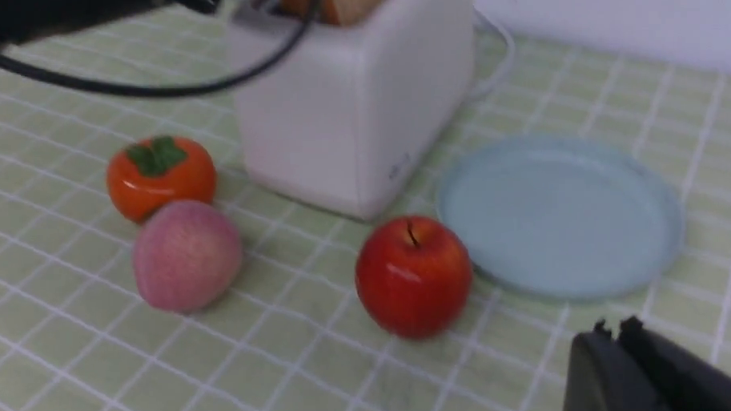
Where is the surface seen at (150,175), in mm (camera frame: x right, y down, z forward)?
(-171, -24, 572)

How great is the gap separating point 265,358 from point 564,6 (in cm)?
51.0

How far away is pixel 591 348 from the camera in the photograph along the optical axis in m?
0.103

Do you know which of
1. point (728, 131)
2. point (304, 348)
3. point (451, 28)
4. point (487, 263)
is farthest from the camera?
point (728, 131)

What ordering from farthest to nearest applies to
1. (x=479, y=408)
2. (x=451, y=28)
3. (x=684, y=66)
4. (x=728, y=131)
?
(x=684, y=66)
(x=728, y=131)
(x=451, y=28)
(x=479, y=408)

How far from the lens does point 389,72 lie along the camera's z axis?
52.1 cm

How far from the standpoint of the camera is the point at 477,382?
476mm

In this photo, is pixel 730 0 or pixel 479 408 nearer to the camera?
pixel 479 408

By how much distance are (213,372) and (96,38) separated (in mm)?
545

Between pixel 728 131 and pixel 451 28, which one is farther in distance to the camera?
pixel 728 131

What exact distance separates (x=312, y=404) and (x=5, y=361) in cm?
22.5

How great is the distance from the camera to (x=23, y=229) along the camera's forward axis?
24.15 inches

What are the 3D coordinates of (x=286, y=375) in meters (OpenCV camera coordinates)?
(-0.053, 0.114, 0.486)

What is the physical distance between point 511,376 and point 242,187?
289mm

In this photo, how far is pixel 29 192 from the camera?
2.141ft

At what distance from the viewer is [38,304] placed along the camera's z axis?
0.547m

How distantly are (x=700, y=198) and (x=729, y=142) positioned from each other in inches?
3.41

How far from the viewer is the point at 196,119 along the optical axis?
727 mm

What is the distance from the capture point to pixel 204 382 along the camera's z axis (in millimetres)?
484

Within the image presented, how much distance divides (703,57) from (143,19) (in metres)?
0.641

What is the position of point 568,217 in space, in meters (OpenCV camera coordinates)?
(0.161, 0.010, 0.584)

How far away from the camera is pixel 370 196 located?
557 millimetres

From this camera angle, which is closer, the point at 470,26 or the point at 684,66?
the point at 470,26
